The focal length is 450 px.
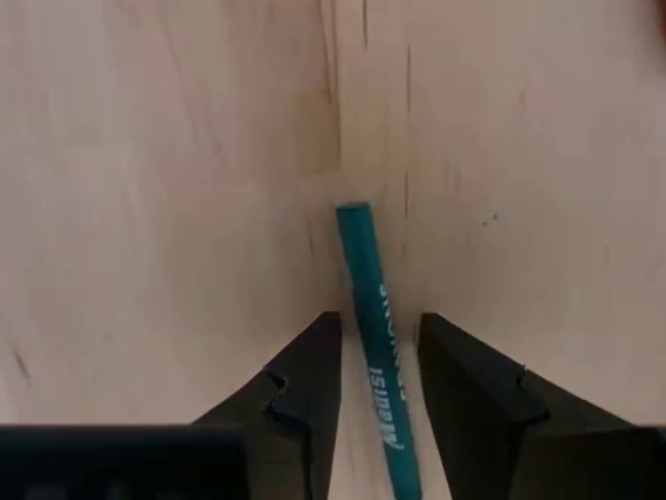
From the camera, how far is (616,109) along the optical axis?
9.5cm

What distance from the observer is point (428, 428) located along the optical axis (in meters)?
0.113

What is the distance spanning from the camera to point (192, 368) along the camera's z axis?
110mm

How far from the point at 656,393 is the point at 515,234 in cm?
5.7

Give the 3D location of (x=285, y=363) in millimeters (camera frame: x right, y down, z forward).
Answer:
(-8, 19, 77)

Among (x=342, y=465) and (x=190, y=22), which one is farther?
(x=342, y=465)

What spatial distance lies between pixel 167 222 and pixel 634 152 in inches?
4.13

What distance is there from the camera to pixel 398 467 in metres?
0.111

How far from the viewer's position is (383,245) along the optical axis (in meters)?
0.103

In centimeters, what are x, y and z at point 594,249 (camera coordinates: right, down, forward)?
(6.0, 0.0, 10.2)

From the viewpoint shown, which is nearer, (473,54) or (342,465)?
(473,54)

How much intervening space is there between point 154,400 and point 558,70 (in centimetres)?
12.0

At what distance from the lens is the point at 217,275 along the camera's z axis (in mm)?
105

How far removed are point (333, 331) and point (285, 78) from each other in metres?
0.054

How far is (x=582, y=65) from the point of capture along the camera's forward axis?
0.093m

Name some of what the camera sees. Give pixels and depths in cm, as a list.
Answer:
- green crayon (378, 346): 10.3 cm
- wooden table (110, 165): 10.0 cm

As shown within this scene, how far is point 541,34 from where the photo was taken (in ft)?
0.302
